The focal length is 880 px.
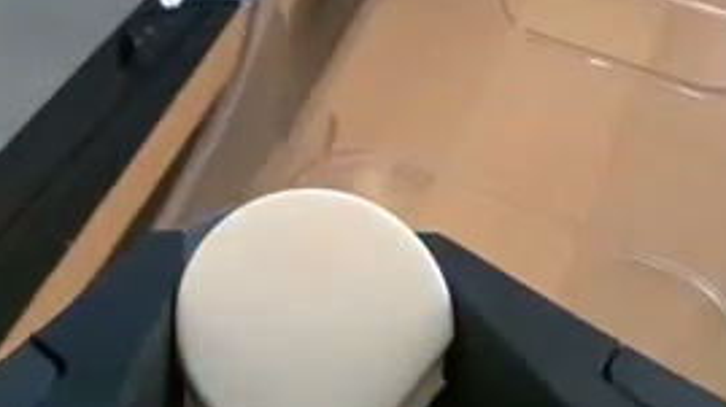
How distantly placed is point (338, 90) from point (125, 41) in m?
0.459

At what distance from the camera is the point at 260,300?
0.086m

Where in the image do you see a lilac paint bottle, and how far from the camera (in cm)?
[314, 367], 8.5 cm

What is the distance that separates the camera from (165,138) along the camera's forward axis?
0.903 ft

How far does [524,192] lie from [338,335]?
8.49 inches

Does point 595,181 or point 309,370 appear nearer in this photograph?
point 309,370

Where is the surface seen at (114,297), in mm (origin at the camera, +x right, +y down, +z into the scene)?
(-24, 9, 83)

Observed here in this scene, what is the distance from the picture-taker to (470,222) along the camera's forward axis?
0.288 meters

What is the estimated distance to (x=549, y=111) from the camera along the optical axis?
30.9 centimetres

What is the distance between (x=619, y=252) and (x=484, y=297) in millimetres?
211

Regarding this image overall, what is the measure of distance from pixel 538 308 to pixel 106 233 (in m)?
0.194

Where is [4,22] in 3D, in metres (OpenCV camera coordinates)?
(-0.567, -0.284, 1.295)

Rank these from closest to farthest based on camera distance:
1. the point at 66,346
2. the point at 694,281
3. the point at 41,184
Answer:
the point at 66,346 < the point at 694,281 < the point at 41,184

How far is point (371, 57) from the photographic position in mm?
310

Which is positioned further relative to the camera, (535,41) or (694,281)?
(535,41)

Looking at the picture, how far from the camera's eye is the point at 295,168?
288mm

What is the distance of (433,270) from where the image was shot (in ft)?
0.304

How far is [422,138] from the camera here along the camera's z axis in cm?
29.8
